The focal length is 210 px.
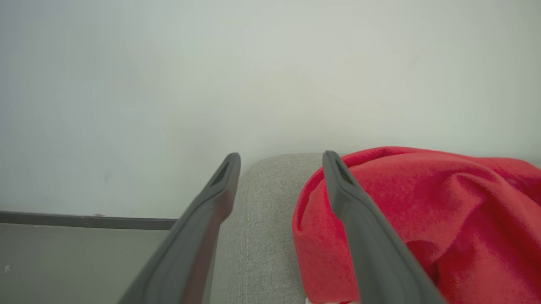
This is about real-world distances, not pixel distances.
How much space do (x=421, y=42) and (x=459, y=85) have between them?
98mm

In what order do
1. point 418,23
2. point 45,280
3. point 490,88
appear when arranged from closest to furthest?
point 418,23, point 490,88, point 45,280

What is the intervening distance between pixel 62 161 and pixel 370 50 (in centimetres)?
62.2

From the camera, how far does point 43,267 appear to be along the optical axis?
41.5cm

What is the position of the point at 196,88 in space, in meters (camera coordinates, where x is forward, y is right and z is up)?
(0.319, -0.113, 0.093)

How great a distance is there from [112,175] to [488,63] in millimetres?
703

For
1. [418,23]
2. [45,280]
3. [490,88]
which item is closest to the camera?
[418,23]

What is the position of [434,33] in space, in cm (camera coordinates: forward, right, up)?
(25.5, 20.5, 14.5)

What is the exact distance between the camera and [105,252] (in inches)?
18.28

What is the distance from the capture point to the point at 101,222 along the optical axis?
0.52 metres

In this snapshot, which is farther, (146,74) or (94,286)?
(94,286)

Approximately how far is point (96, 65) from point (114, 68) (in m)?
0.03

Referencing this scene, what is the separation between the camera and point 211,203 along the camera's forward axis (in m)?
0.08

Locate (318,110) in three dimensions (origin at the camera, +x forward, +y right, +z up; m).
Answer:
(0.337, 0.077, 0.063)

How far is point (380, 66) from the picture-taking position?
11.30 inches

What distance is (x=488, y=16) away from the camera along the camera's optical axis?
237mm

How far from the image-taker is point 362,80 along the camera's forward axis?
30.1 centimetres

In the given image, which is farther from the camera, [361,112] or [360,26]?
[361,112]

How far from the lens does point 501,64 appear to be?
0.27 m

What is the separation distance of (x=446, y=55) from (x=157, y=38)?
0.38m

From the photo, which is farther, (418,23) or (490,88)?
(490,88)

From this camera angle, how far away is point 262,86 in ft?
1.03

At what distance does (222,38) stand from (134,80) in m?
0.15
